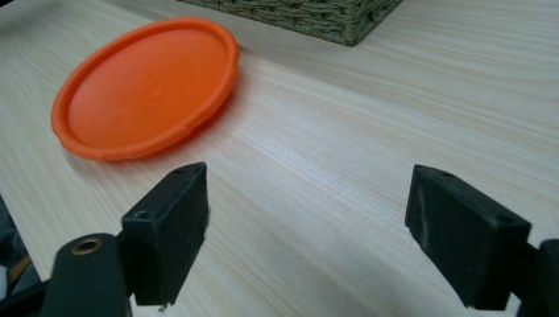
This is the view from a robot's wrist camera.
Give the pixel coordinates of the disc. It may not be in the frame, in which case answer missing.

(145, 89)

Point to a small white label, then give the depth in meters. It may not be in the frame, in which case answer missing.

missing

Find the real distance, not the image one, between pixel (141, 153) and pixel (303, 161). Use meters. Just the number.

0.105

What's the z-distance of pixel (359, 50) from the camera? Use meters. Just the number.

0.217

